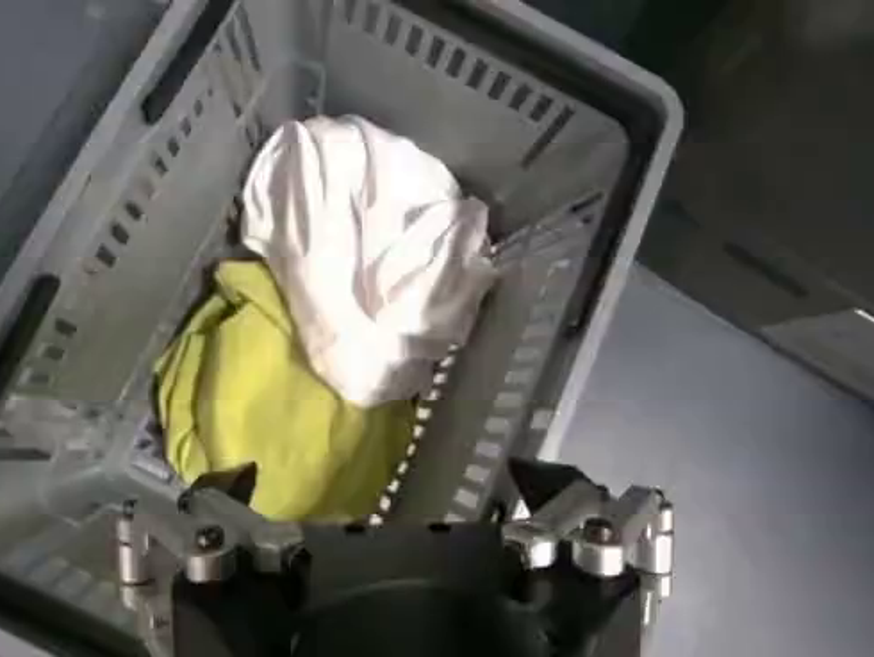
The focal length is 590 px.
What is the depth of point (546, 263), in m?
0.43
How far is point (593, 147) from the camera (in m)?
0.41
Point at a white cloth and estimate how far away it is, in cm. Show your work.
Pixel: (364, 227)
Opposite edges: (259, 152), (458, 344)
Span in pixels = sqrt((458 - 259)^2 + (344 - 152)^2) = 277 px
Actual span ≈ 22.7 cm
Depth = focal length * actual span / span in pixels = 590 * 22.7 / 277 = 48.4 cm
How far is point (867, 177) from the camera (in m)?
0.37
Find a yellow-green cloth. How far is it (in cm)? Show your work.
Pixel: (248, 409)
Opposite edges: (175, 340), (391, 477)
Span in pixels = sqrt((391 - 175)^2 + (477 - 340)^2) = 256 px
Actual span ≈ 21.1 cm
Depth = focal length * actual span / span in pixels = 590 * 21.1 / 256 = 48.6 cm
